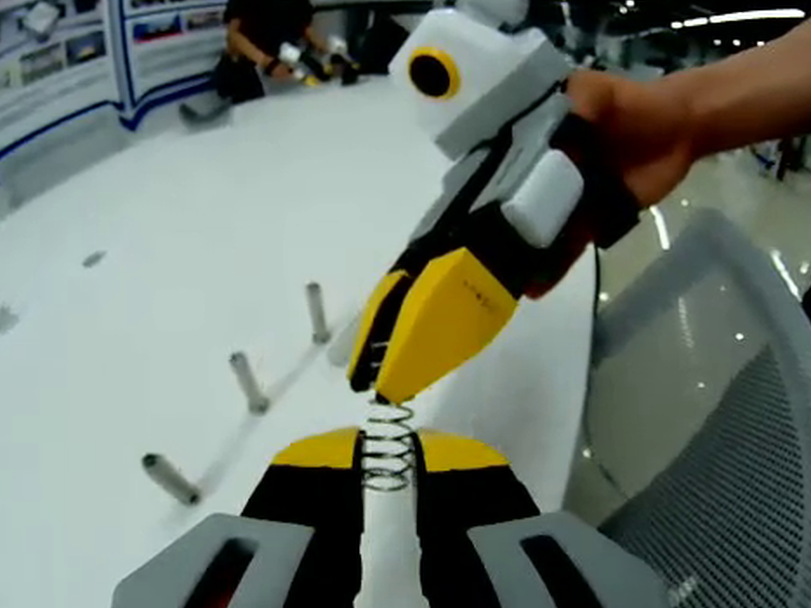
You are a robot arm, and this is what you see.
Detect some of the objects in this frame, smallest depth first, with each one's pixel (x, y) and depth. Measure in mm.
- metal cylinder: [158, 468]; 152 mm
- metal cylinder: [257, 403]; 241 mm
- metal cylinder: [322, 334]; 301 mm

